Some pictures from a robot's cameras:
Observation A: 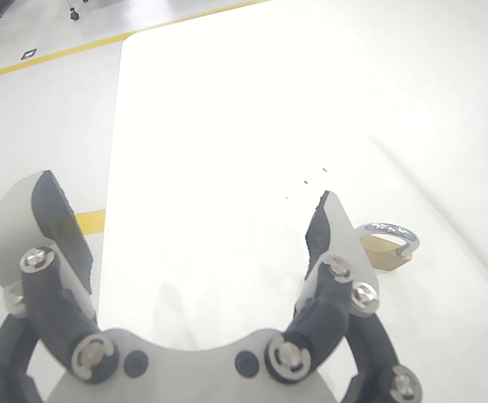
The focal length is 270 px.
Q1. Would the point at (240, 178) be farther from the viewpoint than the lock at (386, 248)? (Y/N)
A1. Y

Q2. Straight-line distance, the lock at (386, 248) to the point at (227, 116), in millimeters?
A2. 207

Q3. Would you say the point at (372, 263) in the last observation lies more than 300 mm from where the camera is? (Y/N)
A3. N

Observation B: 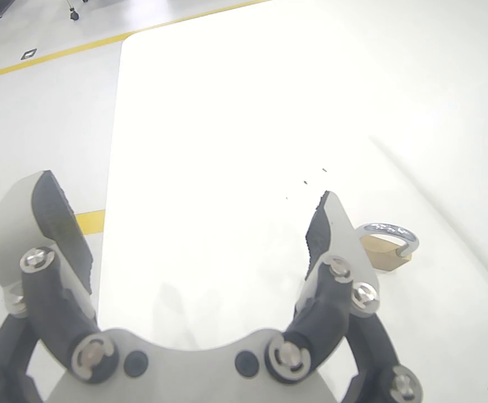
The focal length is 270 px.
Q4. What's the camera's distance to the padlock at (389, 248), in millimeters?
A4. 207

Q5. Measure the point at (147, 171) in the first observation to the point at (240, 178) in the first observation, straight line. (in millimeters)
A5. 104

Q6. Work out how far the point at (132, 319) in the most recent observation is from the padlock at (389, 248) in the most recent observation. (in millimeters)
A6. 205

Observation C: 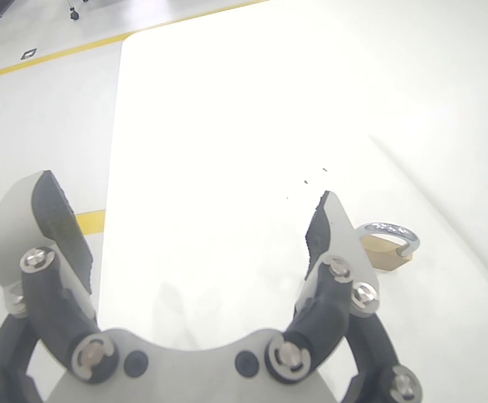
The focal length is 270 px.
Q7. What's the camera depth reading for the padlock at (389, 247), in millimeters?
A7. 207

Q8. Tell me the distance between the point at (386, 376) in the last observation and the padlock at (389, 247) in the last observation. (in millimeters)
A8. 146

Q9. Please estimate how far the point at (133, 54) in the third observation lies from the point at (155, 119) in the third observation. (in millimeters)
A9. 165

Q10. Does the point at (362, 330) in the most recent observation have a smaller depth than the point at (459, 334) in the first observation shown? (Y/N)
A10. Y

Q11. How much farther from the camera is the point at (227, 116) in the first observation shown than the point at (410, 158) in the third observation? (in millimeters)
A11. 41

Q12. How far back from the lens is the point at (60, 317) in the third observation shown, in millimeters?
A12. 63

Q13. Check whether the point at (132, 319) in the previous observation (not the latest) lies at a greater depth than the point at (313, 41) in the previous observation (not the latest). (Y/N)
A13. N

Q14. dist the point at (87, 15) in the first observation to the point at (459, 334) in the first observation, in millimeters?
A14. 2961

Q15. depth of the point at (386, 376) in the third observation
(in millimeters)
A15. 76

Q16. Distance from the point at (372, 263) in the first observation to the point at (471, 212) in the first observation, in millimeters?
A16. 99

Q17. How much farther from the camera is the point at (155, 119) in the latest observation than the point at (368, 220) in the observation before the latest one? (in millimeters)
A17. 72

